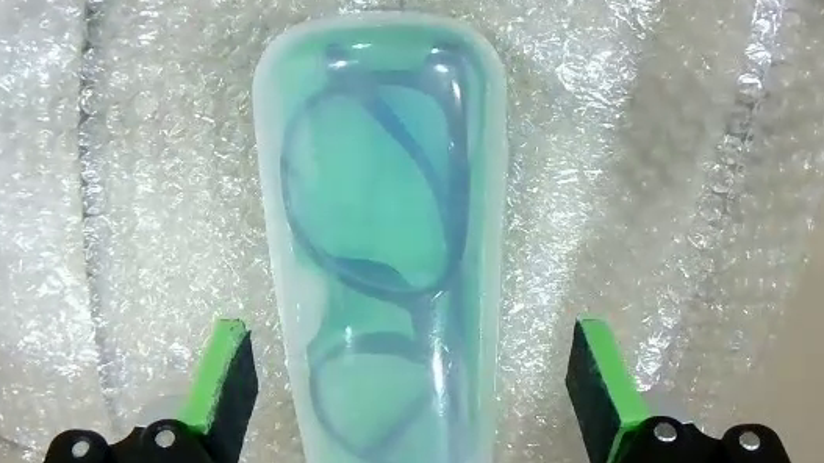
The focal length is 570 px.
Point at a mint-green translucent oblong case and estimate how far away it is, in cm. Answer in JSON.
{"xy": [380, 104], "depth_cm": 13.7}
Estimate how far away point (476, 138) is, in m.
0.14
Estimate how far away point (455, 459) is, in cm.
16.6
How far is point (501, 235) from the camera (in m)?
0.17
